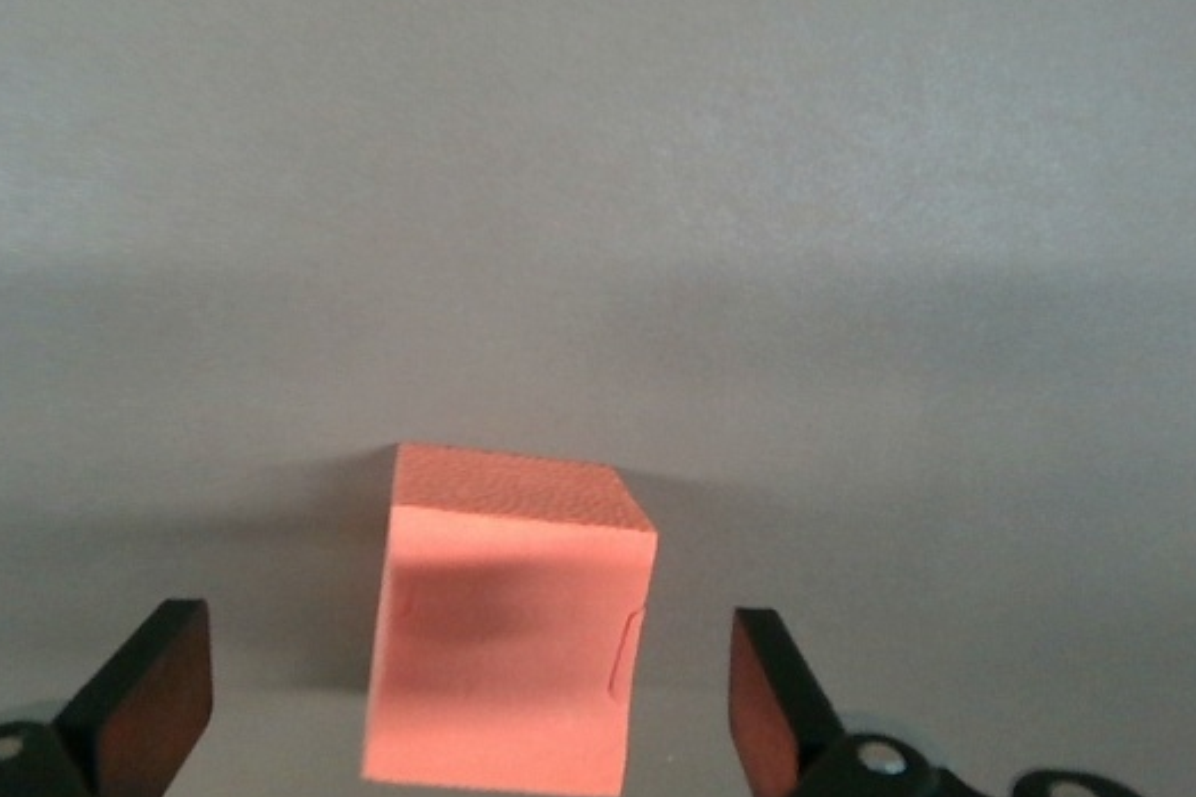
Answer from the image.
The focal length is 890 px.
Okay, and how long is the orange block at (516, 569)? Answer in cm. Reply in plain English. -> End to end, the orange block at (516, 569) spans about 7.9 cm.
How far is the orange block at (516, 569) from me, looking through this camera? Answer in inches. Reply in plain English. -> Seen from the camera, the orange block at (516, 569) lies at a depth of 7.4 in.
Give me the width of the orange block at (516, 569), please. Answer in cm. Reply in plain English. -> From the image, the width of the orange block at (516, 569) is estimated at 5.6 cm.
